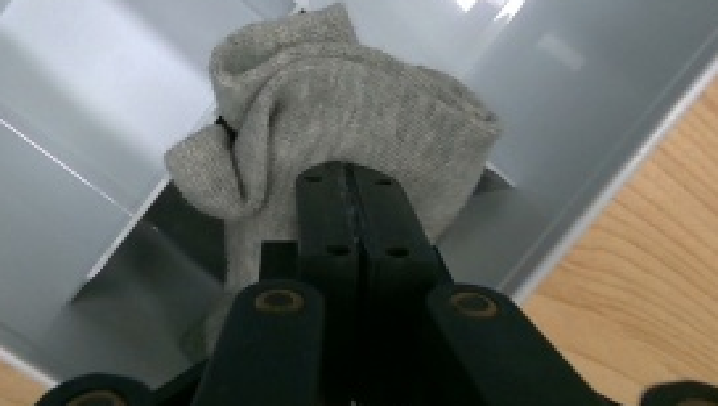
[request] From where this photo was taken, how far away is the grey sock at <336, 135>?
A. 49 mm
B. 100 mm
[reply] B. 100 mm
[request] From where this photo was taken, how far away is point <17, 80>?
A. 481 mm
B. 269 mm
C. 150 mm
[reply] C. 150 mm
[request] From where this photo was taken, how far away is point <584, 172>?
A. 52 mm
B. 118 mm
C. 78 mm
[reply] B. 118 mm
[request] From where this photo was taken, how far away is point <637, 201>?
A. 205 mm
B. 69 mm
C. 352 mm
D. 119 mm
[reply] A. 205 mm
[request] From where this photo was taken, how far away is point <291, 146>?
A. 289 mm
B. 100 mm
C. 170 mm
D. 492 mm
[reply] B. 100 mm
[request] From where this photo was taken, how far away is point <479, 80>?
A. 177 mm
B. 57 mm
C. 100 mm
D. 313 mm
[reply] A. 177 mm
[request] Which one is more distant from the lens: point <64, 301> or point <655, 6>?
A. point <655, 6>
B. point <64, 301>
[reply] A. point <655, 6>
